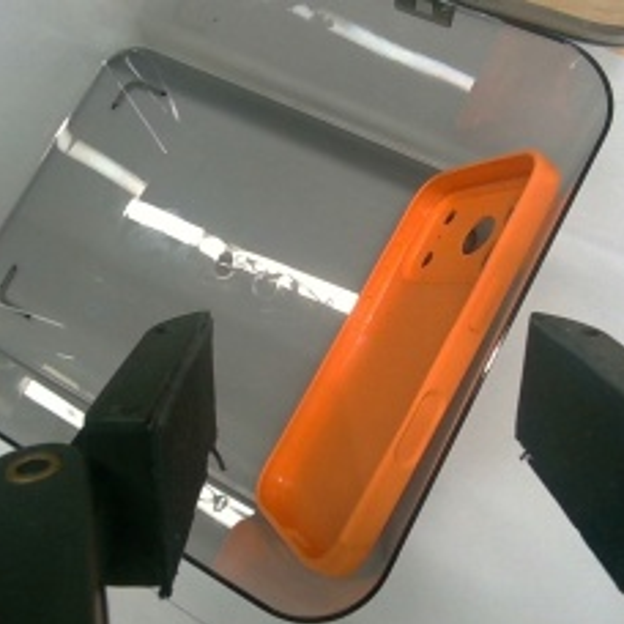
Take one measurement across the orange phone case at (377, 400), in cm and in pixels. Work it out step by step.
Physical span: about 15.5 cm
Edges: (293, 548), (518, 154)
Apparent span = sqrt((518 - 293)^2 + (548 - 154)^2) = 454 px
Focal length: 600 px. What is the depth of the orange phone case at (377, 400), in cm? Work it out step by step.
Depth = focal length * physical span / apparent span = 600 * 15.5 / 454 = 20.5 cm
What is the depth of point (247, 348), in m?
0.26
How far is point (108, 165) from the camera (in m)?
0.29
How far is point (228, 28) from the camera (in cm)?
29.4
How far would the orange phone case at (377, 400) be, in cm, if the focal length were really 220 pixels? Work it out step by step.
Depth = focal length * physical span / apparent span = 220 * 15.5 / 454 = 7.5 cm
